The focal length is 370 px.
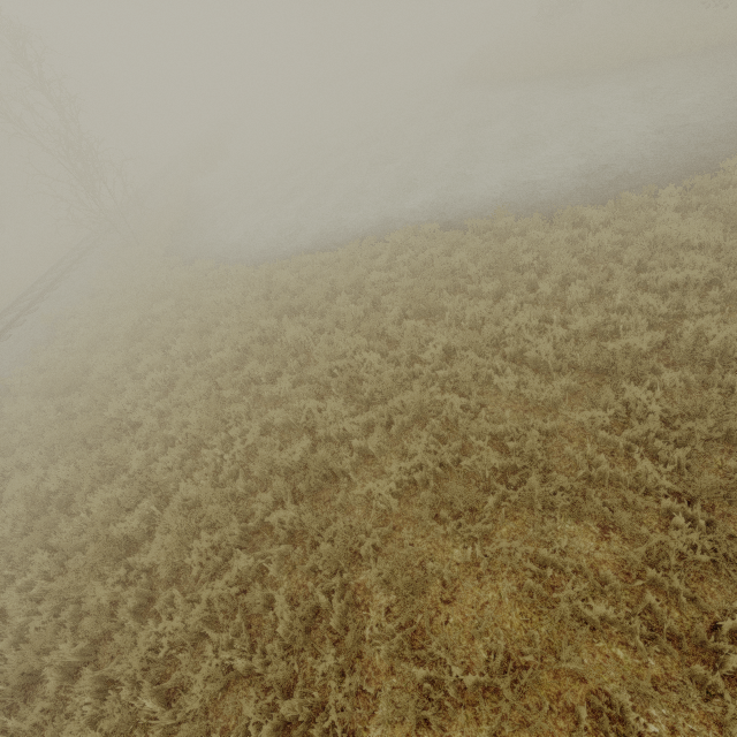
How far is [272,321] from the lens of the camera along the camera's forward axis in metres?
9.46

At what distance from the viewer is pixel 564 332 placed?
20.9 ft

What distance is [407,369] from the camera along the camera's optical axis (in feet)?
23.1

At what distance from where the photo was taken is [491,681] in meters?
3.68

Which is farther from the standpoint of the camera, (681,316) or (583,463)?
(681,316)

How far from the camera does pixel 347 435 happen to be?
669 centimetres

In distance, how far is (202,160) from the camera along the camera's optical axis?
30562mm

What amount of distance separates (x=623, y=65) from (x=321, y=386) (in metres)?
22.9

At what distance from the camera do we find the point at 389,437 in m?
6.45

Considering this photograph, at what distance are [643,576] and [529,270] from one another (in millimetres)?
6411

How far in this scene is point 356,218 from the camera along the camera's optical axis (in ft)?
47.2

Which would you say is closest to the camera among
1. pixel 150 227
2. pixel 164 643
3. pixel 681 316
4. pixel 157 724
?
pixel 157 724

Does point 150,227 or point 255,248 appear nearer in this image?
point 255,248

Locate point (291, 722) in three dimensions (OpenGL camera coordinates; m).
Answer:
(-0.85, -3.93, -4.09)

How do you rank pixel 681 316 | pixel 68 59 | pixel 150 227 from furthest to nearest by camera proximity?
pixel 68 59 > pixel 150 227 > pixel 681 316

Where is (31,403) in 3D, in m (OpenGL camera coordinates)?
(-9.18, -0.96, -10.04)

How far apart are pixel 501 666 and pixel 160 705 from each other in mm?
4010

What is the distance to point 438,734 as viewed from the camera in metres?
3.70

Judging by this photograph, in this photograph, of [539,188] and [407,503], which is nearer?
[407,503]

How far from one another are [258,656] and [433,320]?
6.64 meters

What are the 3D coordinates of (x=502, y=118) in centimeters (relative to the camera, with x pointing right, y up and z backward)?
(661, 1234, -1816)
